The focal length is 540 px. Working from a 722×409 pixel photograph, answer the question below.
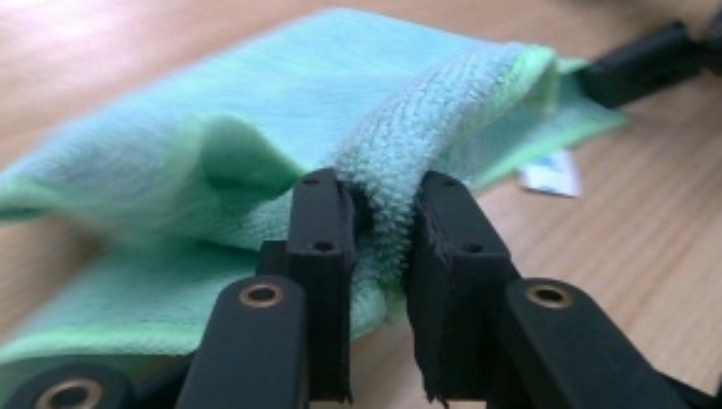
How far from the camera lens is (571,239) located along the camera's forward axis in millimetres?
189

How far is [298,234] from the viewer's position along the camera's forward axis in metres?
0.089

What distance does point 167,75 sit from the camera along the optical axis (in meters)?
0.207

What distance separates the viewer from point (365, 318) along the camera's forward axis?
111 mm

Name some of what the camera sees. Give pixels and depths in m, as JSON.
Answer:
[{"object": "cloth", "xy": [311, 135], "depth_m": 0.193}, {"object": "small white tag", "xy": [552, 174], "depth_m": 0.204}]

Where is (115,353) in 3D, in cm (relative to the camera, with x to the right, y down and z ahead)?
(-5.6, 3.4, 11.9)

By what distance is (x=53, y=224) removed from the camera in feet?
0.537

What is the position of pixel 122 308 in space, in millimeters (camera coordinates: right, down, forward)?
(-66, 29, 145)

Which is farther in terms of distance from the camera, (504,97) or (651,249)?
(651,249)

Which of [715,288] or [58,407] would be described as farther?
[715,288]

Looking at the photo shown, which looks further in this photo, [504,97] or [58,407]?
[504,97]

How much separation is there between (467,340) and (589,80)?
0.175 metres

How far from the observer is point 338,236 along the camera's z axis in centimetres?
8.8

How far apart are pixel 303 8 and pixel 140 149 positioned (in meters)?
0.134

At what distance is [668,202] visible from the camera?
0.677ft

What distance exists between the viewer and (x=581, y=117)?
0.226 m

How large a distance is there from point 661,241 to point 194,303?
6.33 inches

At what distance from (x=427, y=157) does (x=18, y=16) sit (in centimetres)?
19.1
